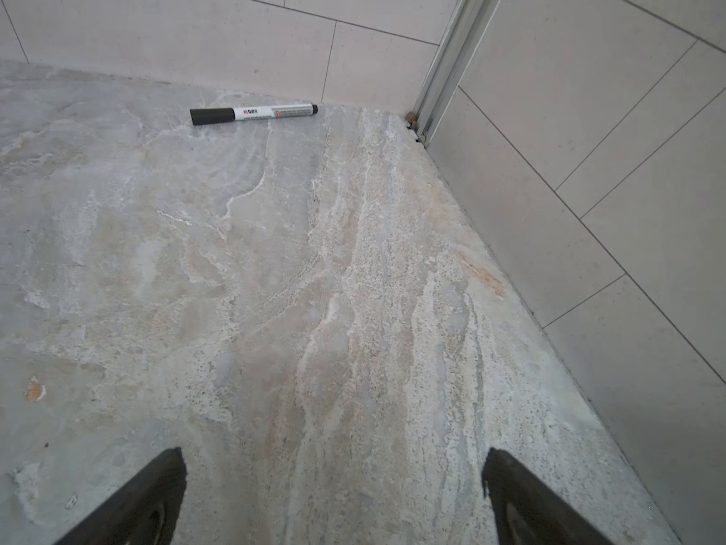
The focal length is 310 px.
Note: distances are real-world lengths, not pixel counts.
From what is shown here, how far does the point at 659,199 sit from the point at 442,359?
19.6 cm

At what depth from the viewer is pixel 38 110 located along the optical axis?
24.5 cm

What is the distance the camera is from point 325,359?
0.199m

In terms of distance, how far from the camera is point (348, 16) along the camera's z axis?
0.359 meters

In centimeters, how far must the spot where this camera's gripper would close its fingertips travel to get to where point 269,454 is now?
8.5

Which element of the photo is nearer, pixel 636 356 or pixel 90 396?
pixel 90 396

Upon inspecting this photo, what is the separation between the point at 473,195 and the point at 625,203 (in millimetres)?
153

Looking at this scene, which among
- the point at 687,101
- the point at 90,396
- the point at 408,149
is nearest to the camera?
the point at 90,396

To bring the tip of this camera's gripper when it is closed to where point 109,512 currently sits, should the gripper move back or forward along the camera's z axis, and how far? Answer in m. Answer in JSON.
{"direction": "back", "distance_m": 0.033}

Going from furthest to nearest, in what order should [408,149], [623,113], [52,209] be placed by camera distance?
1. [408,149]
2. [623,113]
3. [52,209]

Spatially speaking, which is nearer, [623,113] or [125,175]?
[125,175]

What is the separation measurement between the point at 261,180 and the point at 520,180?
0.268 meters

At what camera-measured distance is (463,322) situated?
0.843 ft

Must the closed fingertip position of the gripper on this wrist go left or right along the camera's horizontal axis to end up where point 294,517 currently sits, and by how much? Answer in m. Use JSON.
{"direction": "left", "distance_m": 0.024}

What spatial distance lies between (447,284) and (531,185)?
14.5cm

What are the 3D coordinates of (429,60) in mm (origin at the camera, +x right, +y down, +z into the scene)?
(85, -263, 428)

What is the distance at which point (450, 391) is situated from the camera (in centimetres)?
21.5

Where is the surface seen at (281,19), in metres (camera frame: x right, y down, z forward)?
(-0.091, -0.257, 0.337)

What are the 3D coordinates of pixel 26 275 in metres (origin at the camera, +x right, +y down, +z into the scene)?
(-0.205, 0.002, 0.168)

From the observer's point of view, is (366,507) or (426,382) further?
(426,382)

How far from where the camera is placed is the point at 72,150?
23.3 cm

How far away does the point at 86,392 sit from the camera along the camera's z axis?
5.69 inches

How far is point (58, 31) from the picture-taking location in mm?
279

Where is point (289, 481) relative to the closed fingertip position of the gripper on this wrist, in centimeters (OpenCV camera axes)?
(-2.9, 4.8, 6.1)

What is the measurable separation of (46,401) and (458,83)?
480 millimetres

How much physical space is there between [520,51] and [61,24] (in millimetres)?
452

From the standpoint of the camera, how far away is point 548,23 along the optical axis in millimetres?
315
